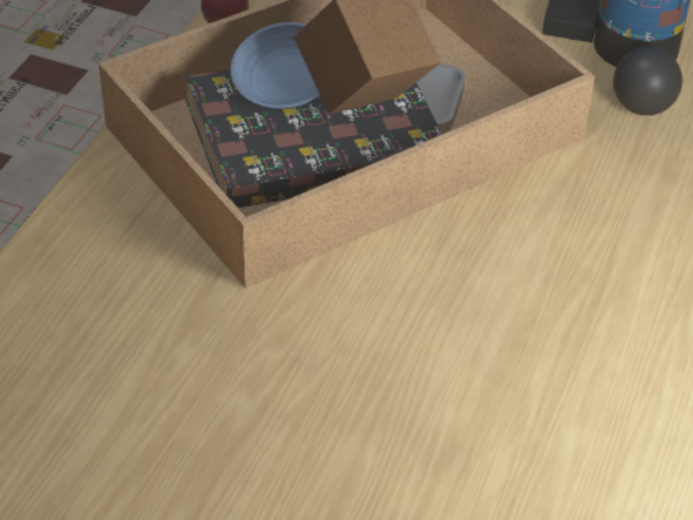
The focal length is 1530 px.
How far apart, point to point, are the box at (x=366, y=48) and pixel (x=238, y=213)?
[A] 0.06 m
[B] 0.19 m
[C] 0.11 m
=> B
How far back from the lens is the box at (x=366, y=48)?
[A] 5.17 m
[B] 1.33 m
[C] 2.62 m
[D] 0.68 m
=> B
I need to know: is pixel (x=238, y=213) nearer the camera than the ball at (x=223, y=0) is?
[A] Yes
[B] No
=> A
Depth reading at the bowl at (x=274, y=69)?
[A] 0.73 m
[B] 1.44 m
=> B
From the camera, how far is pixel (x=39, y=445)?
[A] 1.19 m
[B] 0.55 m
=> A
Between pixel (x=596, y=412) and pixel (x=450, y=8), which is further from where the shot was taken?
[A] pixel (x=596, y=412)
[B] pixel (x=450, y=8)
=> B
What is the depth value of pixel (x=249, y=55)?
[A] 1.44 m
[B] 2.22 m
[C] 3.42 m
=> A
